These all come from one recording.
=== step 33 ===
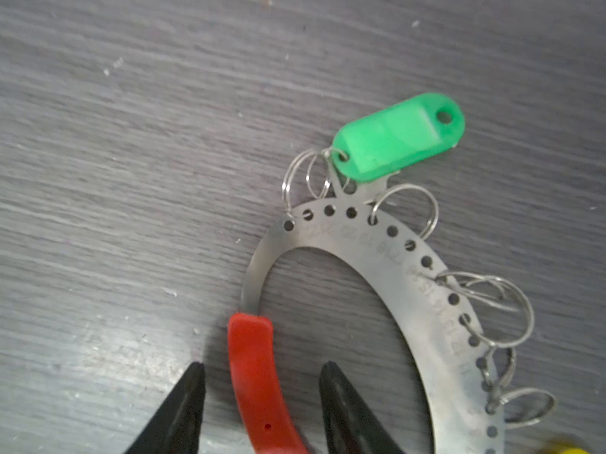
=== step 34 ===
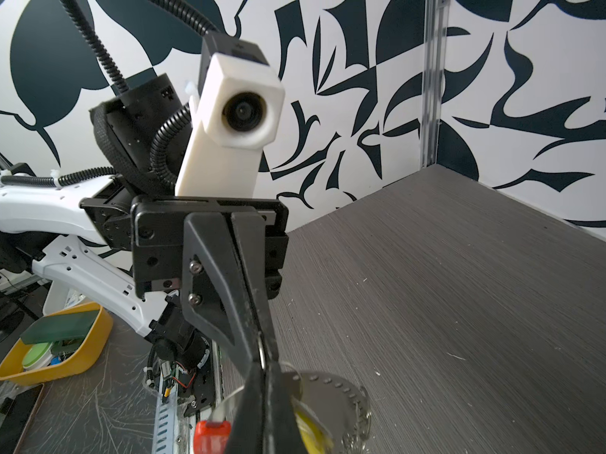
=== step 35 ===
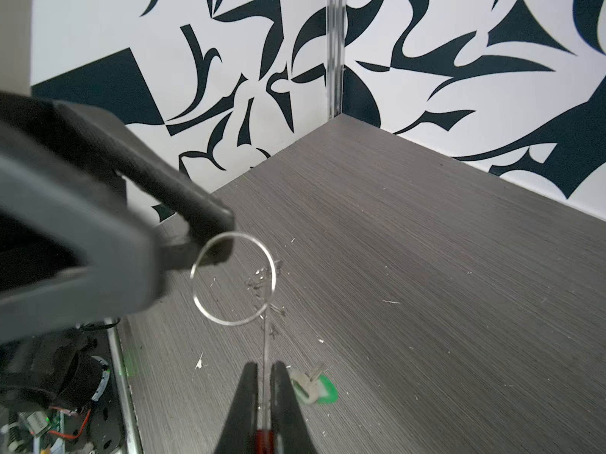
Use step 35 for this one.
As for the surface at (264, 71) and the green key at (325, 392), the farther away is the surface at (264, 71).
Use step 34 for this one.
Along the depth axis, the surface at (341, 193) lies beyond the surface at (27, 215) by 562 millimetres.
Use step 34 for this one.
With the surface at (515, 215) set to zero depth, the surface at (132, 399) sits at -157 millimetres.
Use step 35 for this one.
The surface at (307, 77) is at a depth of 693 millimetres.
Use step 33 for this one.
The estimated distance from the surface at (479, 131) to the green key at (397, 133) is 36 millimetres.
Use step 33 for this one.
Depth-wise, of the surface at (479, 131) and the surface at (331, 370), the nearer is the surface at (331, 370).
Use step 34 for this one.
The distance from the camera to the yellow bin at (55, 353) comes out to 531 millimetres.
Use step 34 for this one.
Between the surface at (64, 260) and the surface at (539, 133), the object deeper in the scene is the surface at (539, 133).
